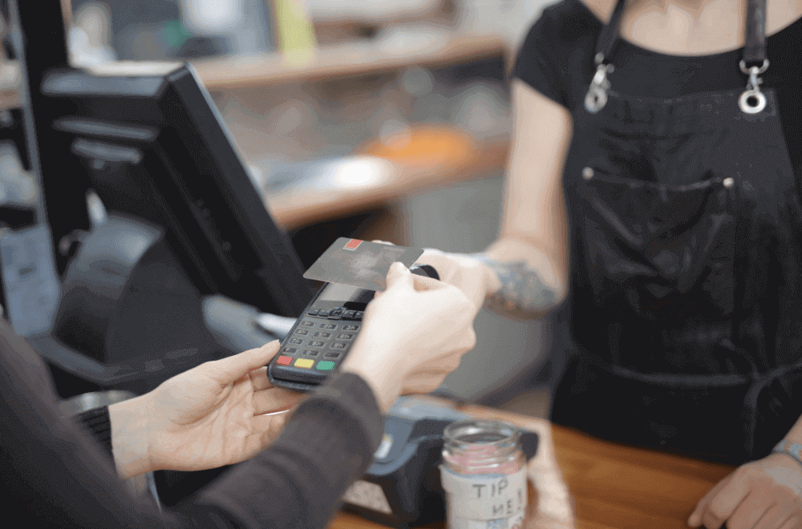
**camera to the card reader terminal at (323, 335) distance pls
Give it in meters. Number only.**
0.797

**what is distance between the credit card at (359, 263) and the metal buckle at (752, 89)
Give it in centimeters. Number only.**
46.2

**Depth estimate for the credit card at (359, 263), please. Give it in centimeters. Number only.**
81.2

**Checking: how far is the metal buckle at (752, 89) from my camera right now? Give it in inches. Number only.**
41.0

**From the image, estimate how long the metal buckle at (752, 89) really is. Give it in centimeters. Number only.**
4.5

